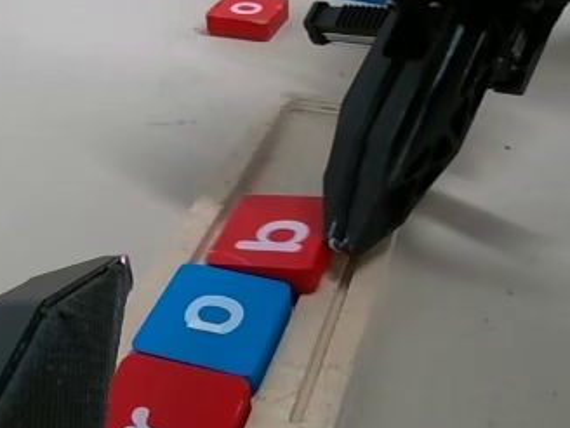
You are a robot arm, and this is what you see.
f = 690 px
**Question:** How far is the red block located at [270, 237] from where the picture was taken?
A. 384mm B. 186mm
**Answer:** B

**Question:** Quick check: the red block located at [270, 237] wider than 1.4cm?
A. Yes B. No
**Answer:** A

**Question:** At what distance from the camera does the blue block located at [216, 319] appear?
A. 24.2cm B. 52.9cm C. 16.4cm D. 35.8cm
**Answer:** C

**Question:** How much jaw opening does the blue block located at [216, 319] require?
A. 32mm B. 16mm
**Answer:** A

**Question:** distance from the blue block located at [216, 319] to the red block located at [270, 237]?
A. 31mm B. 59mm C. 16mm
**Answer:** A

